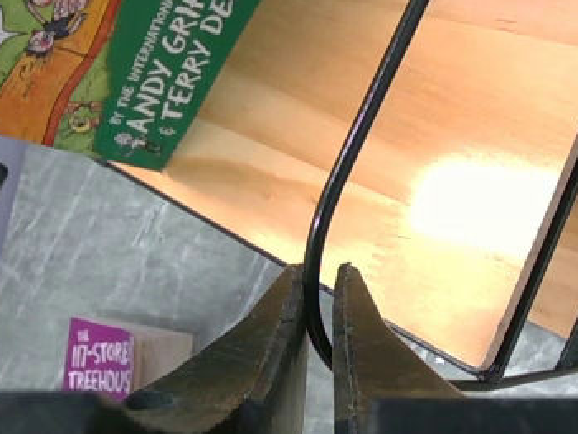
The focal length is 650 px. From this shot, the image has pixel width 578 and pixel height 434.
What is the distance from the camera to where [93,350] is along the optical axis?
0.532 meters

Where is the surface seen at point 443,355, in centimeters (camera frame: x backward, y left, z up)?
(-19.1, -4.6, -4.1)

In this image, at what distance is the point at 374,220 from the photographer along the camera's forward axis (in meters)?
0.211

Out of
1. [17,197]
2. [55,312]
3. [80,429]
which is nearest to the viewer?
[80,429]

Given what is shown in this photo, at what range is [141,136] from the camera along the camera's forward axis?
0.267 m

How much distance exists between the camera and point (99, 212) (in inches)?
23.78

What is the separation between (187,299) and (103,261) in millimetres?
117

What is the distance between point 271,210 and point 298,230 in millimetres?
15

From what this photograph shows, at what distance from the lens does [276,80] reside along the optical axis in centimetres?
24.8

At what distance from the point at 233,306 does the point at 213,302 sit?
0.068 ft

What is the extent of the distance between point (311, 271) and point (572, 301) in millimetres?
227

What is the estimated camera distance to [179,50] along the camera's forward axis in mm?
253

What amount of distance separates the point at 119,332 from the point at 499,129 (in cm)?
39.0

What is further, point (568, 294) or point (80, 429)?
point (568, 294)

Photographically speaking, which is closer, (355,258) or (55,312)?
(355,258)

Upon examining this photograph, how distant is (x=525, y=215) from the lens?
0.583 feet

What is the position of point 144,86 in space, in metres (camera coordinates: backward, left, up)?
(-0.254, 0.055, 0.050)

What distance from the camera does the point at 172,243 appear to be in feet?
1.749

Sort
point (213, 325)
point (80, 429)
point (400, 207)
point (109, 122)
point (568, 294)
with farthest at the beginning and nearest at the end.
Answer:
point (213, 325) → point (568, 294) → point (109, 122) → point (400, 207) → point (80, 429)

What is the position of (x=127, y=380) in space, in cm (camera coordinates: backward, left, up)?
(-49.1, 11.8, -12.0)

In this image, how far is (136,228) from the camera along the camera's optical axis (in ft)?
1.857

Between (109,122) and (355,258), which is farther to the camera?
(109,122)

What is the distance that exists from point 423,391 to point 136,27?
196 mm
